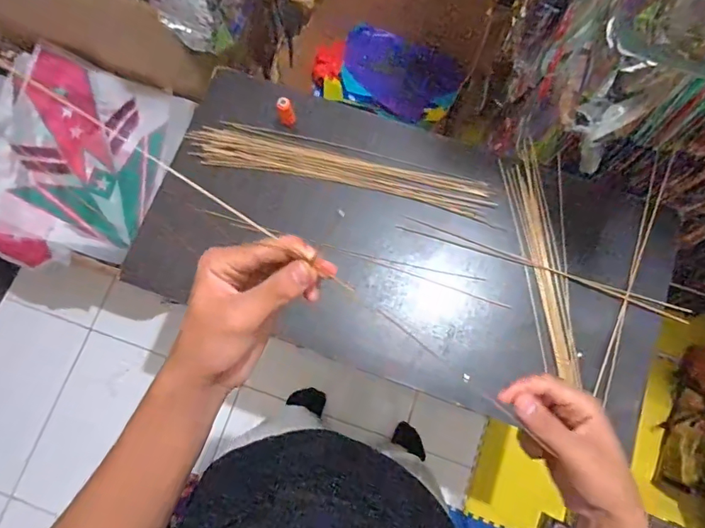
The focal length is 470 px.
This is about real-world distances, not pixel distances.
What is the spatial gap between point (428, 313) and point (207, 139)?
1.479 feet

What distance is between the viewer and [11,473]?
1.419m

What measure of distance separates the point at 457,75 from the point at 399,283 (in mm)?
922

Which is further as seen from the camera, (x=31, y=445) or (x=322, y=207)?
(x=31, y=445)

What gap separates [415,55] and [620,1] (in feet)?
2.570

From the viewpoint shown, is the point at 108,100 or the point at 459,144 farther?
the point at 459,144

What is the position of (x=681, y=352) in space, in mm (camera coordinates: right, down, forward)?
(994, 269, 1416)

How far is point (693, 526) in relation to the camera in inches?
46.90

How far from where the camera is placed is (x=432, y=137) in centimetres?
142.4

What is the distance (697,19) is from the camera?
0.513 metres

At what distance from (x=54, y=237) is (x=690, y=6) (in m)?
1.168

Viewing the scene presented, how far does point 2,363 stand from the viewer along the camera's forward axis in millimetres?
1476

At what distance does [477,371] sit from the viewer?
686 millimetres

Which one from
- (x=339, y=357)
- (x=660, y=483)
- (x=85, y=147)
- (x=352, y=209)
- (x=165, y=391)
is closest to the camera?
(x=165, y=391)

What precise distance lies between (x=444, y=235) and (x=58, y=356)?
1.346 metres

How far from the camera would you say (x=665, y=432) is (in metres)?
1.313

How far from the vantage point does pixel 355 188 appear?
0.765 meters

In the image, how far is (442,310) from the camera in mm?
705

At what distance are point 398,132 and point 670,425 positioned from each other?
1143mm

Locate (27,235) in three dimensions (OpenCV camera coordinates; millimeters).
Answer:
(-731, -64, 1053)

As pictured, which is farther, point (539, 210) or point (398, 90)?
point (398, 90)

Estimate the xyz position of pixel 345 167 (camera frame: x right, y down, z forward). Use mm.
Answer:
(-11, -157, 760)

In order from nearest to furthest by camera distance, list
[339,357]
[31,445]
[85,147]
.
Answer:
[339,357] < [85,147] < [31,445]
